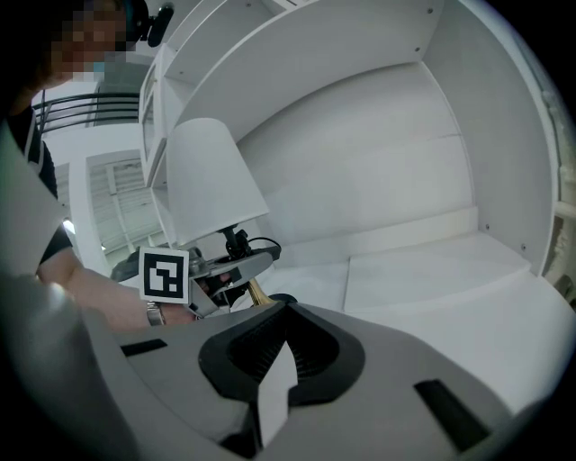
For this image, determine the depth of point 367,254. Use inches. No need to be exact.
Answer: 14 in
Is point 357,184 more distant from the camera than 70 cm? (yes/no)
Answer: No
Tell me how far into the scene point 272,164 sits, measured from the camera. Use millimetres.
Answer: 417 mm
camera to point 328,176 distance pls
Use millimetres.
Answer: 357 mm
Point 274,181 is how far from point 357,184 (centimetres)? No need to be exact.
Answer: 26 cm
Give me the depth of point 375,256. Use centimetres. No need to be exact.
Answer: 33 cm
